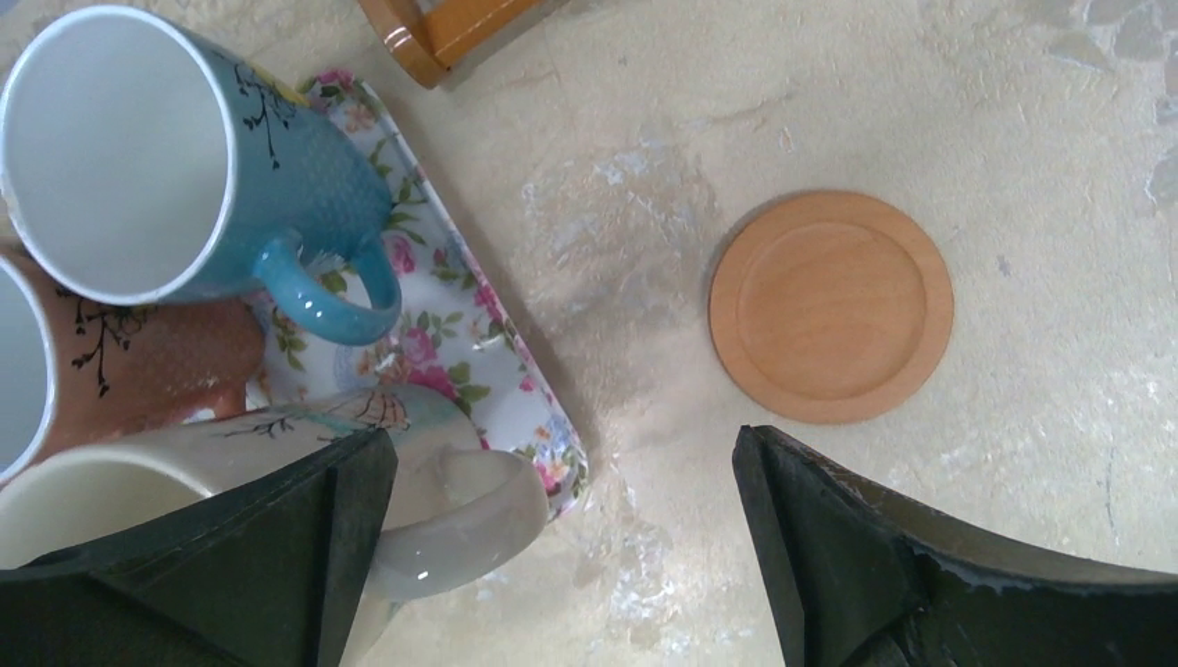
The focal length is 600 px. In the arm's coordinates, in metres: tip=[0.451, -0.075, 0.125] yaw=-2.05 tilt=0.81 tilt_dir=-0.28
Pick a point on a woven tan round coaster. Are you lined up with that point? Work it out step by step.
Woven tan round coaster: pixel (832, 291)
Where the gripper would land, going straight down: (631, 388)
Error right in the picture ≈ 0.079 m
Error up in the picture ≈ 0.040 m
Picture right, in the arm's axes = (cos(yaw), sin(yaw)) = (cos(-2.05), sin(-2.05)) = (-0.461, -0.887)
Picture up, in the arm's axes = (-sin(yaw), cos(yaw)) = (0.887, -0.461)
Move = error right × picture right + error up × picture up = 0.079 × (-0.461, -0.887) + 0.040 × (0.887, -0.461) = (-0.001, -0.089) m
Target = tip + move = (0.451, -0.075) + (-0.001, -0.089) = (0.450, -0.164) m
Length of the move = √((-0.001)² + (-0.089)²) = 0.089 m
Lined up (within 0.02 m)? 0.089 ≥ 0.02, so no
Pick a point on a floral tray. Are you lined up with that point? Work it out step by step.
Floral tray: pixel (452, 350)
Where the gripper would land, going straight down: (631, 388)
Error right in the picture ≈ -0.078 m
Error up in the picture ≈ 0.014 m
Picture right, in the arm's axes = (cos(yaw), sin(yaw)) = (cos(-2.05), sin(-2.05)) = (-0.461, -0.887)
Picture up, in the arm's axes = (-sin(yaw), cos(yaw)) = (0.887, -0.461)
Move = error right × picture right + error up × picture up = -0.078 × (-0.461, -0.887) + 0.014 × (0.887, -0.461) = (0.048, 0.063) m
Target = tip + move = (0.451, -0.075) + (0.048, 0.063) = (0.499, -0.012) m
Length of the move = √(0.048² + 0.063²) = 0.079 m
Lined up (within 0.02 m)? 0.079 ≥ 0.02, so no
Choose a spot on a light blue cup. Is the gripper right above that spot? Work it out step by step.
Light blue cup: pixel (193, 193)
Where the gripper would land, going straight down: (631, 388)
Error right in the picture ≈ -0.158 m
Error up in the picture ≈ 0.077 m
Picture right, in the arm's axes = (cos(yaw), sin(yaw)) = (cos(-2.05), sin(-2.05)) = (-0.461, -0.887)
Picture up, in the arm's axes = (-sin(yaw), cos(yaw)) = (0.887, -0.461)
Move = error right × picture right + error up × picture up = -0.158 × (-0.461, -0.887) + 0.077 × (0.887, -0.461) = (0.141, 0.105) m
Target = tip + move = (0.451, -0.075) + (0.141, 0.105) = (0.592, 0.030) m
Length of the move = √(0.141² + 0.105²) = 0.176 m
Lined up (within 0.02 m)? 0.176 ≥ 0.02, so no
